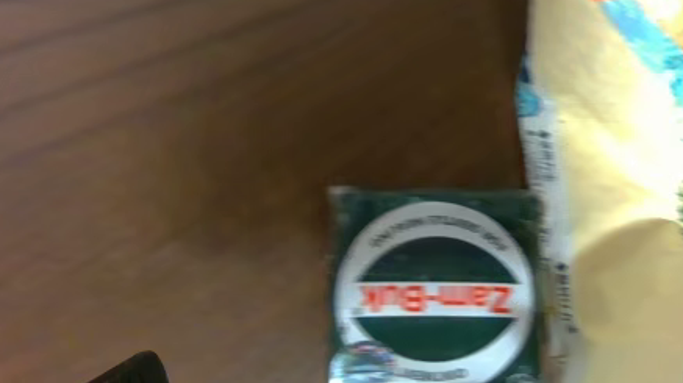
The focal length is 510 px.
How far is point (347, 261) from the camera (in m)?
0.15
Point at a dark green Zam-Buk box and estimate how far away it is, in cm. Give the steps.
Pixel: (435, 266)
Edge pixels: (329, 299), (537, 300)
Size in pixels = sqrt((537 - 329)^2 + (300 - 299)^2) = 208 px
Actual size ≈ 6.0 cm
Distance from the camera = focal length * actual size / size in pixels = 510 * 6.0 / 208 = 14.7 cm
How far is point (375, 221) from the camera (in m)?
0.15
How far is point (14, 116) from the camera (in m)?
0.17
